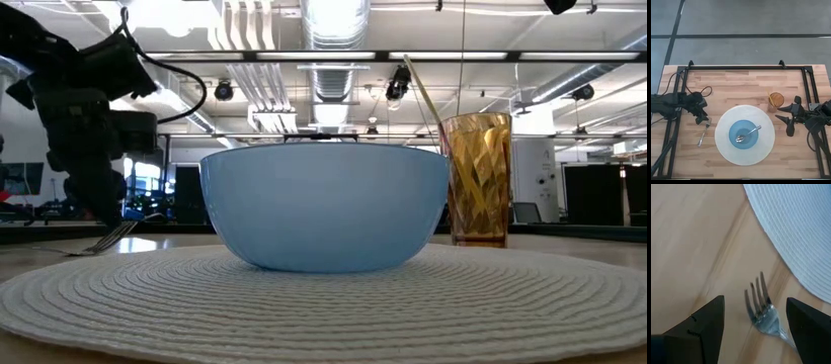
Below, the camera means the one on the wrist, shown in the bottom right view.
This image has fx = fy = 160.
Q: How far should I advance the hand so its fingertips are level with the fork located at column 760, row 309? A rough figure will do.
A: 4 cm
Q: Before grasping the fork located at column 760, row 309, what lateral and vertical alignment move is needed? A rough figure will do.
A: 1 cm to the right and 3 cm down
